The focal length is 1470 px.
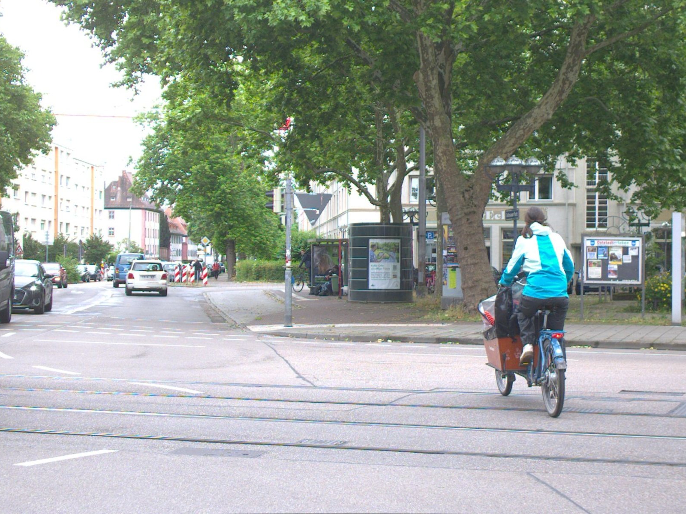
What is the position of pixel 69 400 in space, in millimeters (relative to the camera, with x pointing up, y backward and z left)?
(-1318, -13551, 2527)

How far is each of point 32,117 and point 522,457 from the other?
64.4 meters

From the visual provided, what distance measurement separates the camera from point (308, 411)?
41.6 ft

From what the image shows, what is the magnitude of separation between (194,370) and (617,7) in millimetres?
22313

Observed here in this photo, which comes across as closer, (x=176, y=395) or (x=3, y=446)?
(x=3, y=446)

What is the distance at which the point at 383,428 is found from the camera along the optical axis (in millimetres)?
11625

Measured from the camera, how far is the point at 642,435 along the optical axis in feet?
37.6

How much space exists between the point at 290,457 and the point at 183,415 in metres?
2.46

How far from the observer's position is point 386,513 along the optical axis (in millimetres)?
7926

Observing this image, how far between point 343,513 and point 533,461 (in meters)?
2.36

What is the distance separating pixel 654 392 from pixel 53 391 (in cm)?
604

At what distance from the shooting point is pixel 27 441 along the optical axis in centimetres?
1077

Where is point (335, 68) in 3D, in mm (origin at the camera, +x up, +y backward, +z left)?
(6513, -51117, 251)

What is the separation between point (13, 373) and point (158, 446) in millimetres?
6310

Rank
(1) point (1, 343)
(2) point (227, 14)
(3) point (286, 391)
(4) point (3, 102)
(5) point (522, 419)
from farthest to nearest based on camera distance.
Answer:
(4) point (3, 102) > (2) point (227, 14) > (1) point (1, 343) > (3) point (286, 391) > (5) point (522, 419)

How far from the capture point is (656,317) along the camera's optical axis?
33.4 m

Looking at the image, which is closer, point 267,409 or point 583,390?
point 267,409

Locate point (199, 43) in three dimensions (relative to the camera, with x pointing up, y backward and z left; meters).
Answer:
(5.83, -40.34, 3.95)

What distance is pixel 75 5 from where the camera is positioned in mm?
33067

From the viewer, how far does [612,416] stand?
41.3 feet

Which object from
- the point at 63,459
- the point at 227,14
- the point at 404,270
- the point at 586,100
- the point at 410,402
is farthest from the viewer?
the point at 404,270

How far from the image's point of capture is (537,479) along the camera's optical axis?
9092 mm

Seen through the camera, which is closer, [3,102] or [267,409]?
[267,409]
